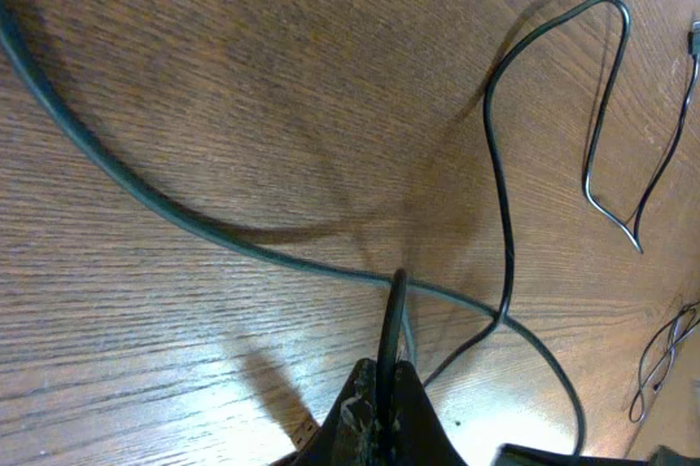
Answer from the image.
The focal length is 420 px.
Only counting the approach direction, the small plug is forward of the fingertip plane by 274 millimetres.
To center on the small plug, the arm must translate right.
In the gripper frame, the vertical correction needed to align with the small plug is 75 millimetres up.
